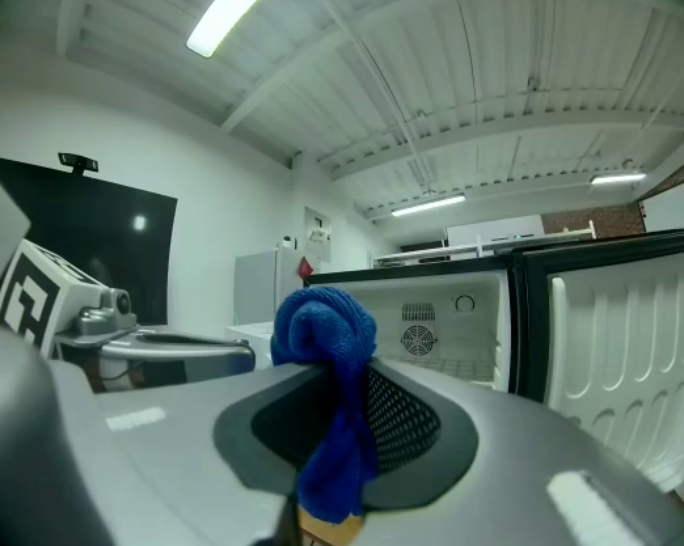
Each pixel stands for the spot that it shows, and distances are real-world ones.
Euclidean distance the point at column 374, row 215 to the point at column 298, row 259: 2.9 metres
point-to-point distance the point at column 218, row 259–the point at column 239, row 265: 0.2 metres
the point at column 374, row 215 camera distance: 4.0 metres
